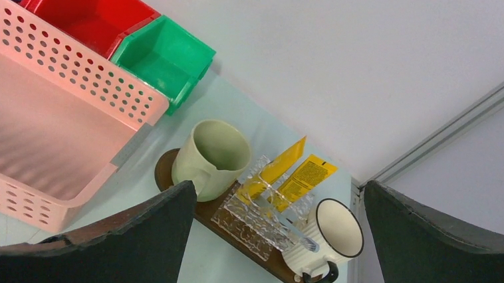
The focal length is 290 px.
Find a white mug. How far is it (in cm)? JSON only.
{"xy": [332, 228], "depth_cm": 42.2}
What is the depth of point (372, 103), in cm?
66.3
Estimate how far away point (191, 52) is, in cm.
58.1
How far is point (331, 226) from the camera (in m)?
0.423
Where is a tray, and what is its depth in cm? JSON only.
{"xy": [78, 111], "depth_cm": 40.3}
